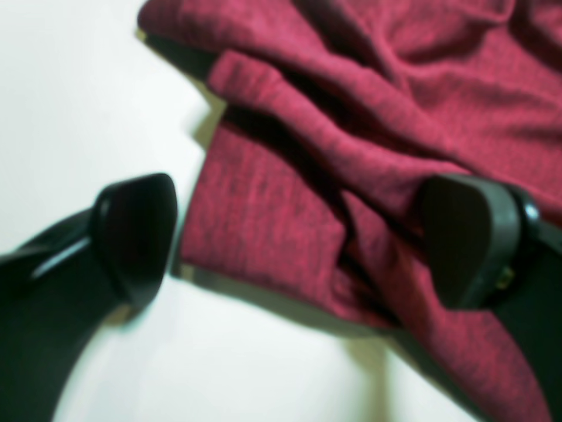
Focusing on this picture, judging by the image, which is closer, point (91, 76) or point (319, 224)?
point (319, 224)

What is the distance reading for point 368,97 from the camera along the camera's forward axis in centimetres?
10.5

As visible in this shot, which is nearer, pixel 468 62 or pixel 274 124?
pixel 274 124

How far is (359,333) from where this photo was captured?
0.420ft

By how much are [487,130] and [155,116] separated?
0.14 metres

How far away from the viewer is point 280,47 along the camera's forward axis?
4.03 inches

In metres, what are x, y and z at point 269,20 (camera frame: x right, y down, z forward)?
(-0.004, -0.064, 0.109)

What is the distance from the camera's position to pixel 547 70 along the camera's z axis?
0.14 metres

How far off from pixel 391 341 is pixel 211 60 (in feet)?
0.47

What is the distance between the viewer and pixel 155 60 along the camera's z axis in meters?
0.14

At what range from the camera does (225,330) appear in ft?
0.40

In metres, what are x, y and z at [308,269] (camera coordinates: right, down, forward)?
(0.010, 0.021, 0.114)

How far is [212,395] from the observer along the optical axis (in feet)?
0.39

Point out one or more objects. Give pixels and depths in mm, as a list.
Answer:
- t-shirt [389,117]: 106 mm

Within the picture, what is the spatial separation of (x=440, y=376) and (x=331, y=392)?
48 mm

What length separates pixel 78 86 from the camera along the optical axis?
0.425 feet

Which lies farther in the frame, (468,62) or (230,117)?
(468,62)

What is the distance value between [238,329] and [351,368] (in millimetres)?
48
